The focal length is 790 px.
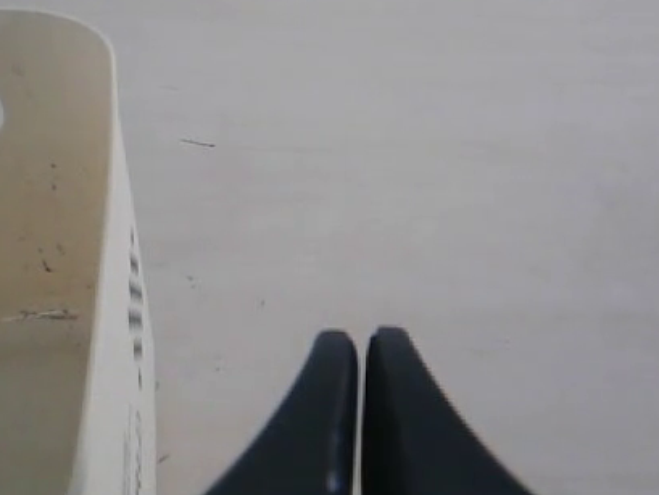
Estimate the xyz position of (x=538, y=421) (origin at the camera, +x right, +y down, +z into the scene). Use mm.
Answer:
(82, 68, 316)

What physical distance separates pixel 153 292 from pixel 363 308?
0.10 m

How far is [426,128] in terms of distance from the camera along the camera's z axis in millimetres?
476

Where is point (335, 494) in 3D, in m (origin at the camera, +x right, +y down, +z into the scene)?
(0.001, 0.023, 0.077)

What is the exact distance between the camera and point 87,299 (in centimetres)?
36.2

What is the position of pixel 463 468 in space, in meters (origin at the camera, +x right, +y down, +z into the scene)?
(0.013, 0.022, 0.081)

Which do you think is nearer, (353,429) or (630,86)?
(353,429)

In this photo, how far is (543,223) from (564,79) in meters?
0.15

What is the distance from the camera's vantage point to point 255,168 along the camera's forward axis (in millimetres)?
450

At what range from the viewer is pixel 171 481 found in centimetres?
30.0

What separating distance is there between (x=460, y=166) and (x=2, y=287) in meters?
0.24

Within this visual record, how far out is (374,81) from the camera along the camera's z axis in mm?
522

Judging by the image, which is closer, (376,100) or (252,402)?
(252,402)

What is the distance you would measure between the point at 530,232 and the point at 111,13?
38.6 centimetres

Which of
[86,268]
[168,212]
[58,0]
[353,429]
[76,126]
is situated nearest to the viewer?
[353,429]

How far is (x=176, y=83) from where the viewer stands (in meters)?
0.53

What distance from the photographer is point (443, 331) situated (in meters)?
0.35

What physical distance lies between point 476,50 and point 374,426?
0.49m

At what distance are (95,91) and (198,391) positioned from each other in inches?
4.94

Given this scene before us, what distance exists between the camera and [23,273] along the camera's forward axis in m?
0.35

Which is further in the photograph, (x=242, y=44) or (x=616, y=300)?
(x=242, y=44)

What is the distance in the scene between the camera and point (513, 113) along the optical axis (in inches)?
19.12

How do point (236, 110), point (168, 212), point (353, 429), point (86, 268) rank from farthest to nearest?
point (236, 110) > point (168, 212) > point (86, 268) > point (353, 429)
